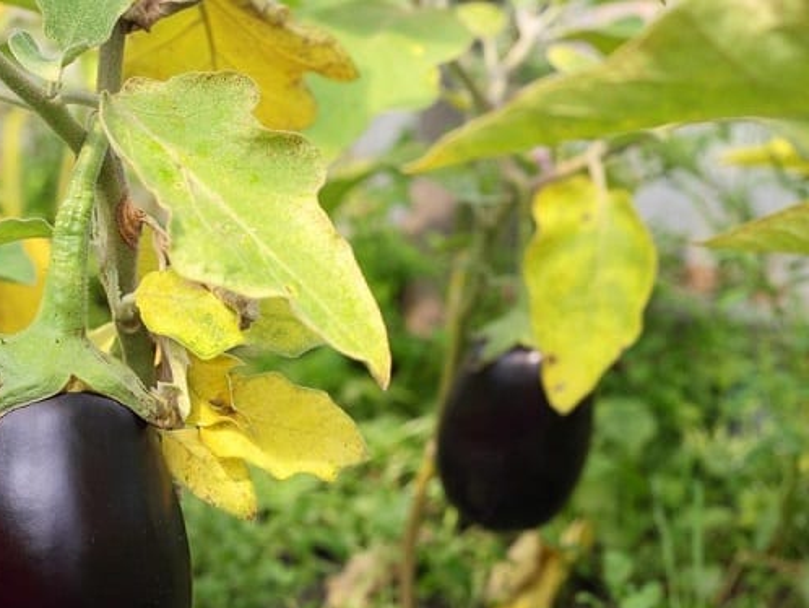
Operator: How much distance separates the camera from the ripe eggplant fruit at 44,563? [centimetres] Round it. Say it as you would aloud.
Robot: seventy-five centimetres
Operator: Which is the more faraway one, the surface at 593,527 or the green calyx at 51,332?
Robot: the surface at 593,527
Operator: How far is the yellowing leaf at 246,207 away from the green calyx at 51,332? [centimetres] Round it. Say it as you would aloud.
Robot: nine centimetres
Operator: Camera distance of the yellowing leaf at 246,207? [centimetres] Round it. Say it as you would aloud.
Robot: seventy-three centimetres
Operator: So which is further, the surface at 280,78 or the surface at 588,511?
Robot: the surface at 588,511
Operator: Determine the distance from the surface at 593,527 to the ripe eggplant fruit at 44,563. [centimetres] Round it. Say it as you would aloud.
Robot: eighty-one centimetres
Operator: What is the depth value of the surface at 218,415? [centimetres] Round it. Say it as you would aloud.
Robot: seventy-nine centimetres
